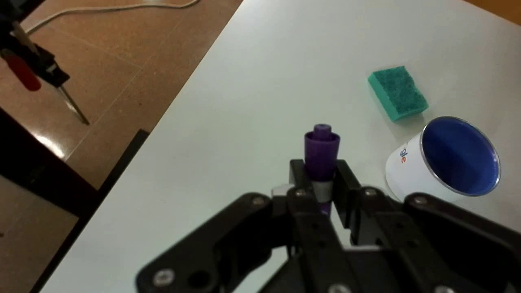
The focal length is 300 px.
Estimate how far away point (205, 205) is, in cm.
35.6
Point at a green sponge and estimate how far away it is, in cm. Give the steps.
Pixel: (398, 93)
Edge pixels: (383, 69), (412, 115)
Apparent span = √((412 - 383)² + (115 - 69)²) = 54 px
Actual span ≈ 8.8 cm
Distance from the camera = focal length · actual span / apparent span = 300 · 8.8 / 54 = 48.9 cm
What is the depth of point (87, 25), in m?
1.384
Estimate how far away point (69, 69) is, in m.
1.277
